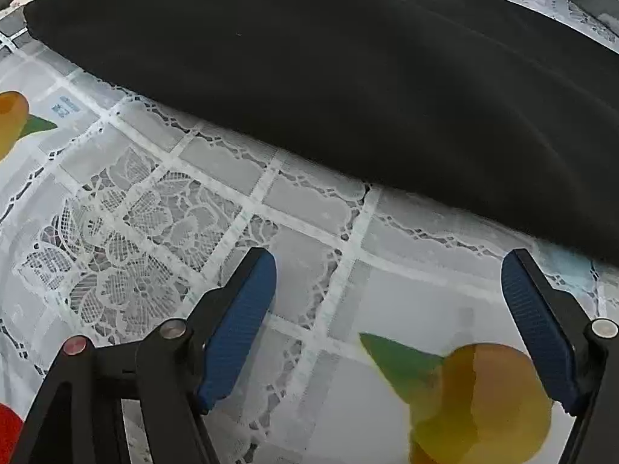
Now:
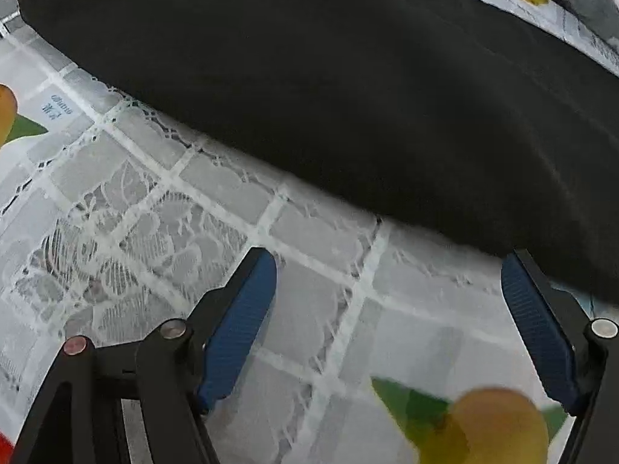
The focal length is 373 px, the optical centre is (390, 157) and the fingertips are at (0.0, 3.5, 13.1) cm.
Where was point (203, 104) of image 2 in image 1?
[201, 104]
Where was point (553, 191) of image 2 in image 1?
[548, 162]
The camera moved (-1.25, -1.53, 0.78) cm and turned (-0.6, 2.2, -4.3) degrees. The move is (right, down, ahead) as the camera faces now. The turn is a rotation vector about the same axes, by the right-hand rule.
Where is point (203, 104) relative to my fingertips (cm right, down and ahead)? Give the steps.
In image 1: (201, 104)
Lens distortion: too large to triangulate
Estimated depth ~ 14.0 cm
Right of the camera ~ -7.7 cm
Down from the camera ~ -2.2 cm
Offset = (right, down, depth) - fingertips = (-7.7, -2.2, 14.0) - (0.0, 3.5, 13.1) = (-7.7, -5.7, 0.9) cm
Would closing now pinch that exact spot? no
